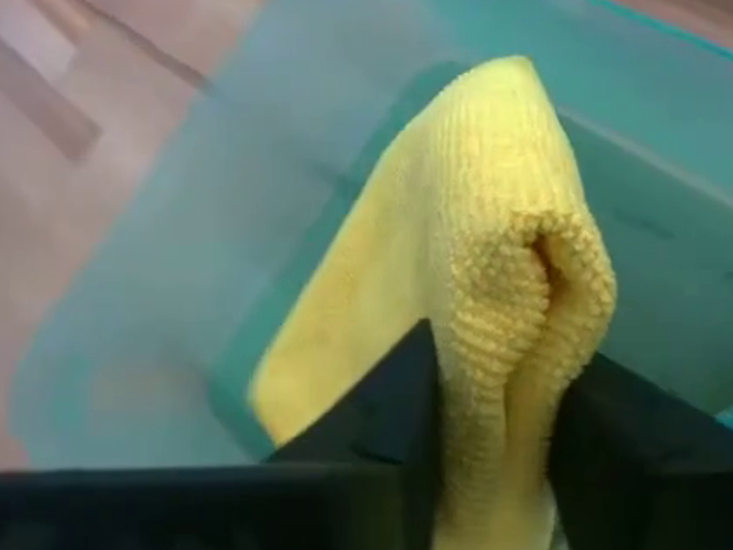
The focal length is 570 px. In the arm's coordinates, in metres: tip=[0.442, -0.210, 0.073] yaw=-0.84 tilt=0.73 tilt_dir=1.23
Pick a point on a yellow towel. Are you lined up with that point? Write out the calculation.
Yellow towel: pixel (446, 267)
Where the gripper would land if lowered straight down: (497, 340)
Error right in the picture: about 0.003 m
Error up in the picture: about 0.007 m
Picture right, in the arm's axes = (cos(yaw), sin(yaw)) = (cos(-0.84), sin(-0.84)) = (0.667, -0.745)
Picture up, in the arm's axes = (-sin(yaw), cos(yaw)) = (0.745, 0.667)
Move = error right * picture right + error up * picture up = 0.003 * (0.667, -0.745) + 0.007 * (0.745, 0.667) = (0.007, 0.002) m
Goal = tip + move = (0.442, -0.210) + (0.007, 0.002) = (0.449, -0.208) m
Length of the move = sqrt(0.007^2 + 0.002^2) = 0.007 m
Lined up (within 0.02 m)? 0.007 < 0.02, so yes
